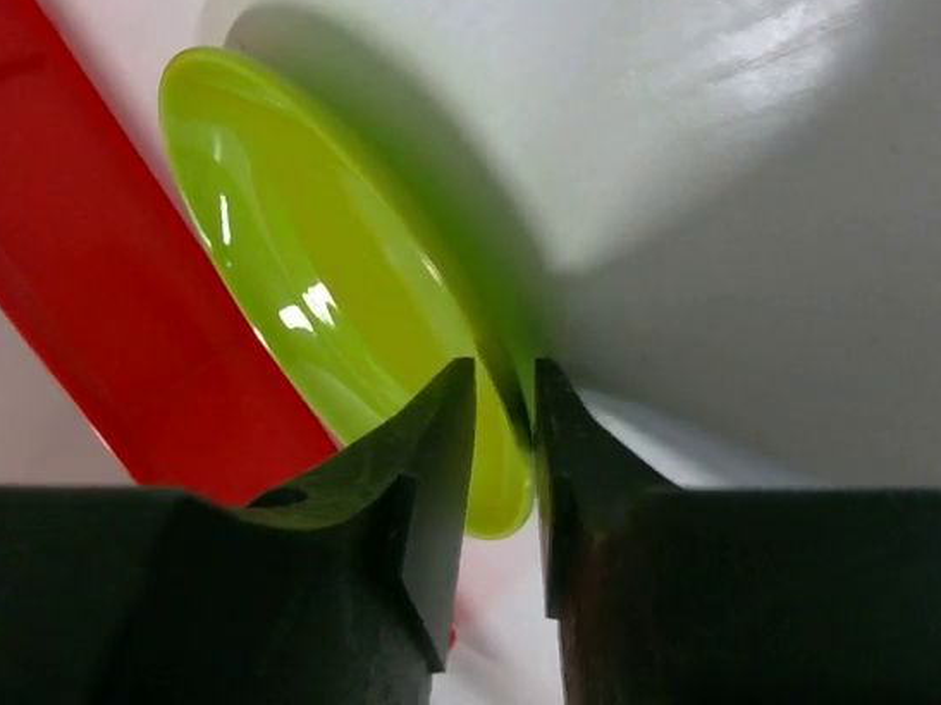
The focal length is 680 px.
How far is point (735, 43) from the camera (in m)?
0.079
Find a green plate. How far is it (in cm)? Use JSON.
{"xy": [336, 265], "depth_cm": 20.1}
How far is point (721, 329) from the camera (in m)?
0.105
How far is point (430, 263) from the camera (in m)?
0.133
